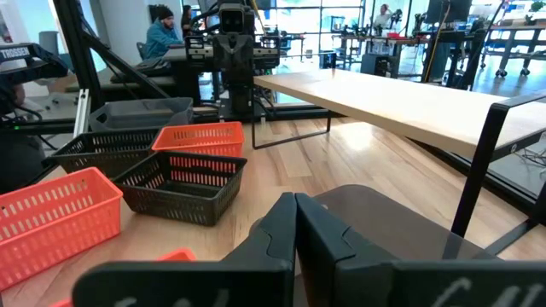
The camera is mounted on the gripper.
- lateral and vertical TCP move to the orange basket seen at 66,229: left: 9.0 in and down: 4.8 in
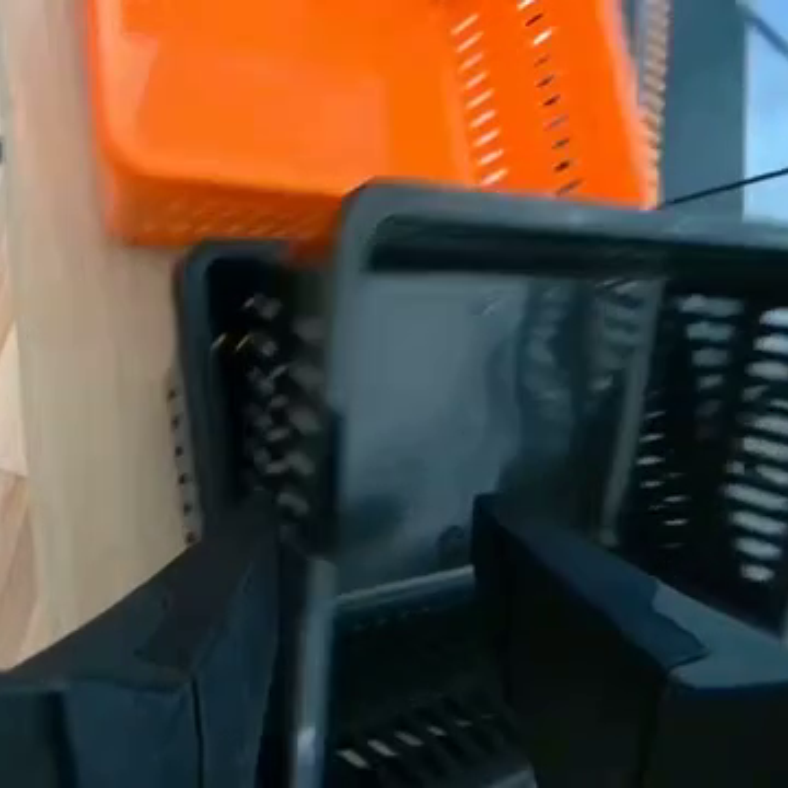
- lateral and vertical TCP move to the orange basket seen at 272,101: left: 1.0 in and up: 2.5 in
